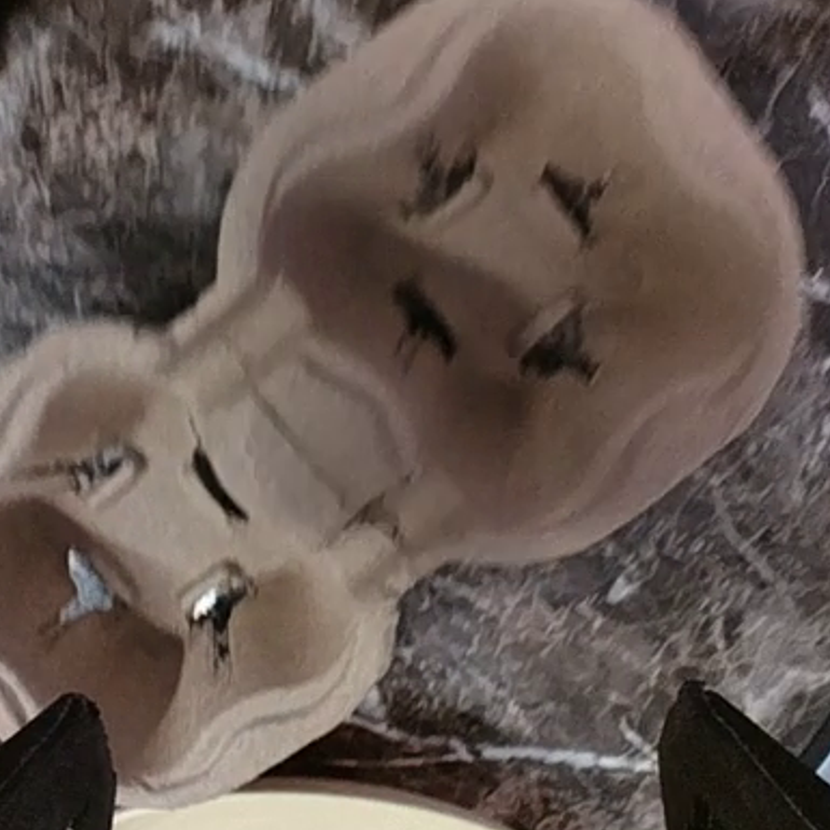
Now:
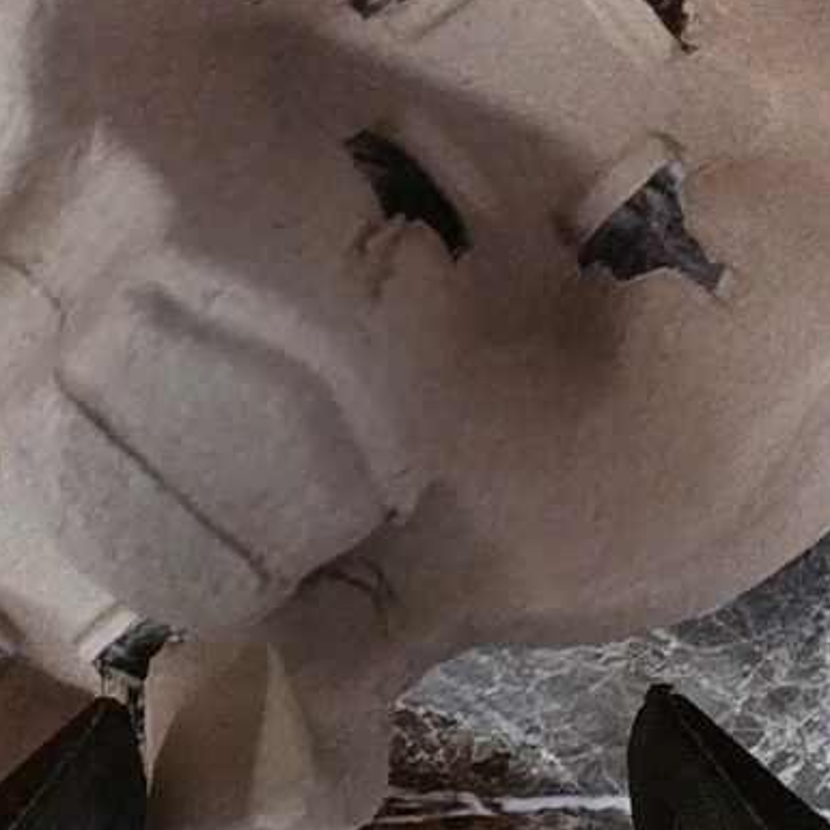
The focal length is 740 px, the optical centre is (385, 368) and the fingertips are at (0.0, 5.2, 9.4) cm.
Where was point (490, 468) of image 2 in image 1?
[460, 472]
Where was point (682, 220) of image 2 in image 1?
[582, 338]
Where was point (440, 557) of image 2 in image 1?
[437, 515]
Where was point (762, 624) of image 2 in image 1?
[663, 610]
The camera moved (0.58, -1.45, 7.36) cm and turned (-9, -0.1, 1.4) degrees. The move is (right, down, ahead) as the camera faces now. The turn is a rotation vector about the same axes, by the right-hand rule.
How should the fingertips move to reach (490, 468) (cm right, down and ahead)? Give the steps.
In image 1: (460, 472)
Lens distortion: small
Corrected for the turn = (460, 472) rotated by (9, 0.1, -1.4) degrees = (462, 353)
Parallax in y = 353 − 468 = -115 px
Pixels from centre = 353 − 368 = -15 px
Depth = (focal length × move down − pixels from centre × move ahead) / parallax = (740 × (-1.45) − (-15) × 7.36) / (-115) = (-1073 − (-110.4)) / (-115) = -962.6 / (-115) = 8.4 cm
Right of the camera = (x − centre x) × depth / focal length = (490 − 385) × 8.4 / 740 = 1.2 cm
Down from the camera = (y − centre y) × depth / focal length = (468 − 368) × 8.4 / 740 = 1.1 cm
From the fingertips = (right, down, depth) − fingertips = (1.2, 1.1, 8.4) − (0.0, 5.2, 9.4) = (1.2, -4.1, -1.0) cm
Between the fingers? no
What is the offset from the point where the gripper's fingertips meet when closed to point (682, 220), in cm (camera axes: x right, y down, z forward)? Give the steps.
In image 1: (582, 338)
Lens distortion: too large to triangulate
Depth by eye ≈ 9.6 cm
Right of the camera ≈ 4.1 cm
Down from the camera ≈ -2.1 cm
From the fingertips = (right, down, depth) − fingertips = (4.1, -2.1, 9.6) − (0.0, 5.2, 9.4) = (4.1, -7.3, 0.2) cm
Between the fingers? no
